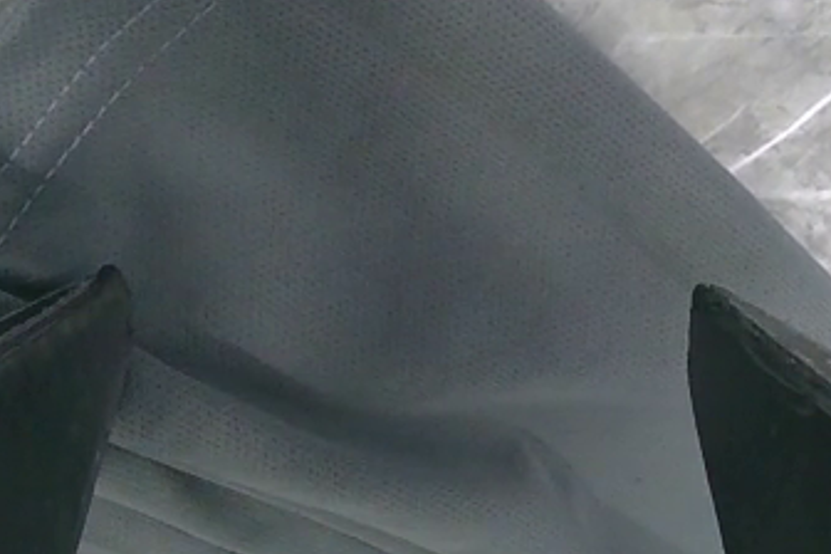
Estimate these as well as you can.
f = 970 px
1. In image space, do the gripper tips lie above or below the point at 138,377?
Above.
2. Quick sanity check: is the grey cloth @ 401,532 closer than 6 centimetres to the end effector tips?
Nope.
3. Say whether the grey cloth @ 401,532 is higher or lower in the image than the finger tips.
Lower.
